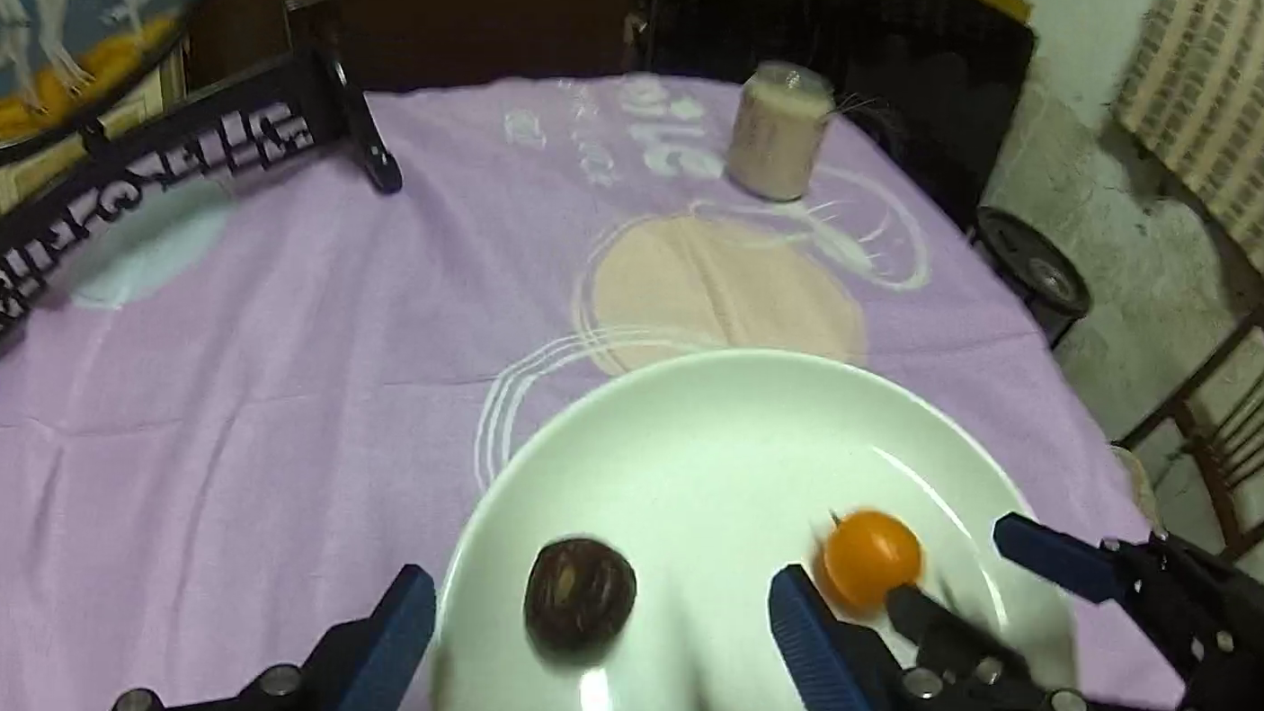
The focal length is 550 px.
<question>Which is further into the scene, the big white plate @ (689, 413) or the dark purple fruit @ (580, 595)? Tell me briefly.</question>
<answer>My answer is the big white plate.</answer>
<question>Across, is the dark purple fruit @ (580, 595) bigger than 2 cm? True or false?</question>
<answer>true</answer>
<question>Between the pale can @ (779, 141) and the orange @ (869, 568), which is at greater depth? Tell me briefly.</question>
<answer>The pale can is more distant.</answer>
